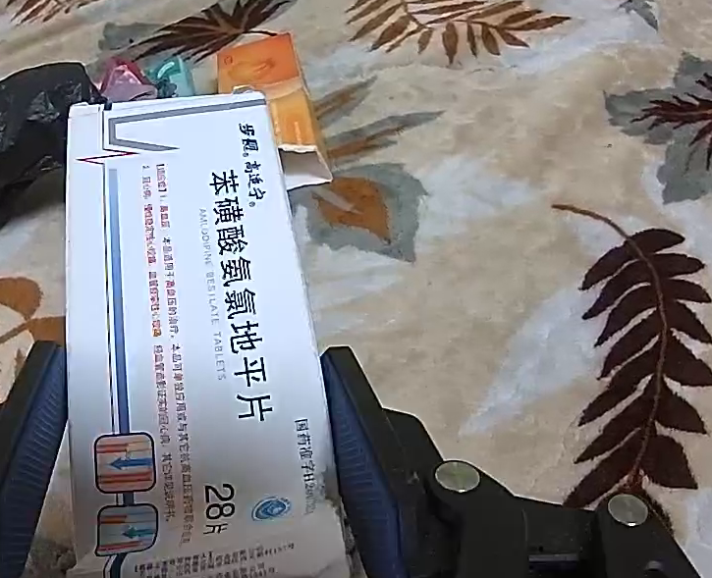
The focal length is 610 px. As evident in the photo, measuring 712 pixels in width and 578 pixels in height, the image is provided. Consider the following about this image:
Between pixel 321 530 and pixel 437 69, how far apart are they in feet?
0.97

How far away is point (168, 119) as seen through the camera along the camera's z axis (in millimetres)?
135

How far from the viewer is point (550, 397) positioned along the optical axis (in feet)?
0.67

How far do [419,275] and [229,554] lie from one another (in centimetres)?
16.2

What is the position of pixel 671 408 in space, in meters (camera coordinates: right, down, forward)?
(0.116, 0.045, 0.194)

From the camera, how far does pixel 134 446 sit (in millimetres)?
106

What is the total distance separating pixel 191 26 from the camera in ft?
1.29

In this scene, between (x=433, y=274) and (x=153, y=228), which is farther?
(x=433, y=274)

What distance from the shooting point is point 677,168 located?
27.3 centimetres

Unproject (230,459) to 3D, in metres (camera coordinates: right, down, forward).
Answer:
(-0.022, 0.032, 0.108)

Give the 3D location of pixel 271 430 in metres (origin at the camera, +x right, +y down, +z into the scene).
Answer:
(-0.015, 0.027, 0.111)

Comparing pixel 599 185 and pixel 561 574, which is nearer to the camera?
pixel 561 574

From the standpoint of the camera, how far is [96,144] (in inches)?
5.09

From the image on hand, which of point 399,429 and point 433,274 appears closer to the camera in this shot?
point 399,429

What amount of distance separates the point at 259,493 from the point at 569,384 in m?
0.14

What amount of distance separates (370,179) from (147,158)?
167mm

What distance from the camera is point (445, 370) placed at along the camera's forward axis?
0.707 feet

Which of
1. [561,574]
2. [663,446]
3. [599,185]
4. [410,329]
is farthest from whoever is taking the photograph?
[599,185]

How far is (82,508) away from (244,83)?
0.846ft

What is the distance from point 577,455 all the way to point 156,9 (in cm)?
42.9

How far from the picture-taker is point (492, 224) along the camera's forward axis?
0.853 feet

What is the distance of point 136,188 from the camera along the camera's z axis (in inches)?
5.00

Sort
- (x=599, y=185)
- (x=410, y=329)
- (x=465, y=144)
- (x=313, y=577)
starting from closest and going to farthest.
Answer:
(x=313, y=577)
(x=410, y=329)
(x=599, y=185)
(x=465, y=144)
